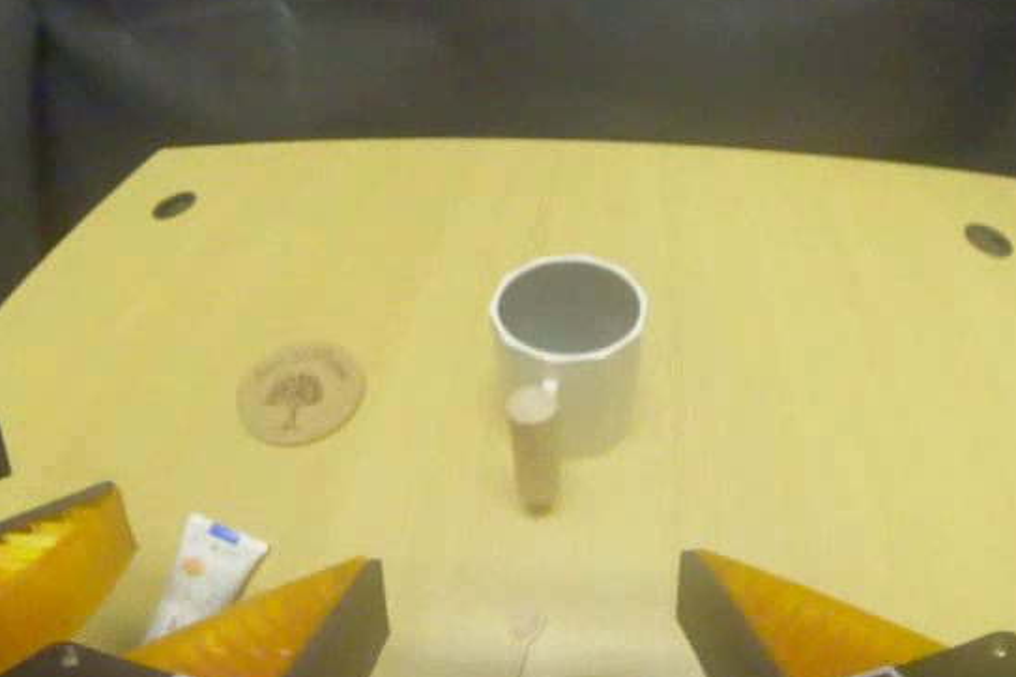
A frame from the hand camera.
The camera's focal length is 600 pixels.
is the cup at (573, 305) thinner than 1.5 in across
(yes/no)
No
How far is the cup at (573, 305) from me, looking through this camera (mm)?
347
